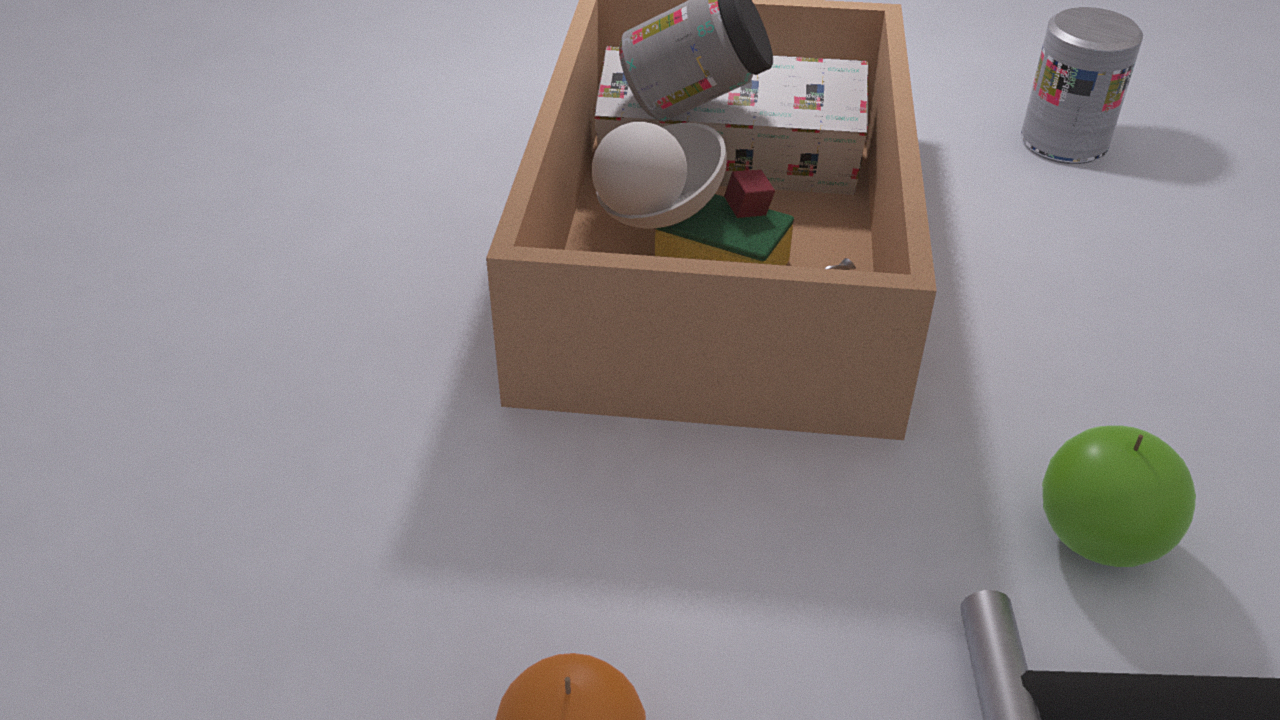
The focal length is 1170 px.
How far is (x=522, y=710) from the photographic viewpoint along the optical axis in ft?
1.73

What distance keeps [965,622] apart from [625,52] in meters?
0.47

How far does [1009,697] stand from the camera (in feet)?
1.88

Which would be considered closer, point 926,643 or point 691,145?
point 926,643

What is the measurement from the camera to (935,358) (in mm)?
801

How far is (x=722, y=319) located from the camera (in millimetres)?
694

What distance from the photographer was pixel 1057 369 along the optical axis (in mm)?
794

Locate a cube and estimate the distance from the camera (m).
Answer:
(749, 193), 0.829 m

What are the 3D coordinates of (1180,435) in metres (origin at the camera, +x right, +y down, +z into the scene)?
(0.345, 0.048, 0.746)

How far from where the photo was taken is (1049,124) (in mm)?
974

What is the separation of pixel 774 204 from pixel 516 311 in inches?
12.12

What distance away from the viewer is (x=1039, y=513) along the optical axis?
696 mm

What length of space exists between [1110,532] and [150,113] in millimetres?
867

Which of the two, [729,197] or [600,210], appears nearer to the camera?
[729,197]

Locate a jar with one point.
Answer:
(694, 55)

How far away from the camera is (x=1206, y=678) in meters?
0.58

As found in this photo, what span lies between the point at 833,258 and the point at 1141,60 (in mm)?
473

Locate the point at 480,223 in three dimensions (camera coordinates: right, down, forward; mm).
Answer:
(-126, -107, 920)
